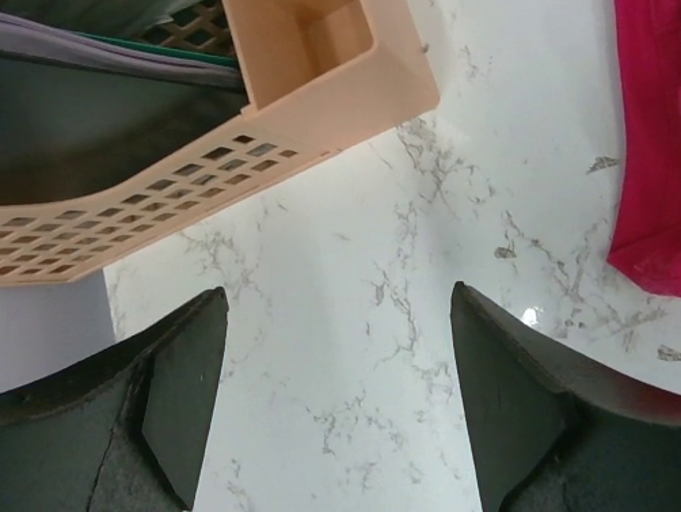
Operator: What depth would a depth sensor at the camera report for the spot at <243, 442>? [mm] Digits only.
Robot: 345
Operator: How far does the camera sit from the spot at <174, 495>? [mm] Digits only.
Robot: 103
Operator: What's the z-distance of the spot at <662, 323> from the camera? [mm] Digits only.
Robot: 239
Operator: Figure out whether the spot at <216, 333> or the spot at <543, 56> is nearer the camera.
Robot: spot at <216, 333>
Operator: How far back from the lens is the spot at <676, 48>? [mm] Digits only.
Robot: 231
